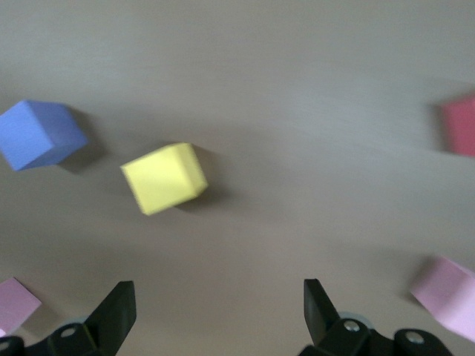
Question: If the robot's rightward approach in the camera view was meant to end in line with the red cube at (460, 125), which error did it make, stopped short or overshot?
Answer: stopped short

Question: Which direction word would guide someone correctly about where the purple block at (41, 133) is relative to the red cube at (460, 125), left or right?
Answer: left

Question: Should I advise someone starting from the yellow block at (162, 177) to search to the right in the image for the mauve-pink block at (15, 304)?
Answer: no

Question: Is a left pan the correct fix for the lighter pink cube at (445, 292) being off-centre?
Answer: no

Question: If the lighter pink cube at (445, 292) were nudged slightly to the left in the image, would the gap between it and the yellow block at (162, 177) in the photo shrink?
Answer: yes

